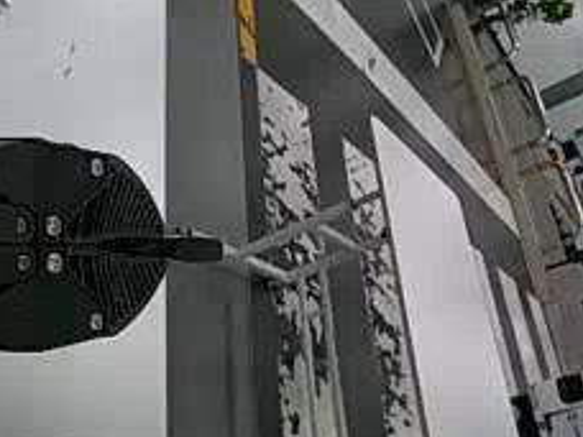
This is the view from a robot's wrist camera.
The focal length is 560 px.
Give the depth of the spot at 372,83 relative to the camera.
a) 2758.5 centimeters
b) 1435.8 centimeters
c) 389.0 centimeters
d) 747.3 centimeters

c

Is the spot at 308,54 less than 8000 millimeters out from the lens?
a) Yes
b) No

a

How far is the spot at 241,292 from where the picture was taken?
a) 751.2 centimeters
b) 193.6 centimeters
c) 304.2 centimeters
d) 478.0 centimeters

b

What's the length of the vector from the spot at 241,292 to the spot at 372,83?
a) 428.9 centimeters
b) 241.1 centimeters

b

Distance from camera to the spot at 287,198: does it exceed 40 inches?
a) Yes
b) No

a

